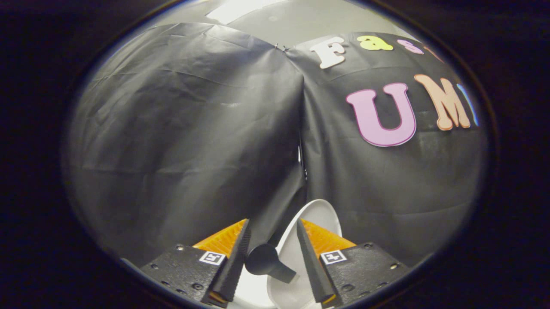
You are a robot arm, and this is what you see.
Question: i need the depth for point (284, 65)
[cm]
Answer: 70.2

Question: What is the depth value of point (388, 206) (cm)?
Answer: 38.1

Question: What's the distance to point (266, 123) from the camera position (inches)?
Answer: 18.6

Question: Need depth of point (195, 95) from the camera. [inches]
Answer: 13.4

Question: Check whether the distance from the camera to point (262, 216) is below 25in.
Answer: yes

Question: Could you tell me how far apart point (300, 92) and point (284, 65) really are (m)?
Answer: 0.310

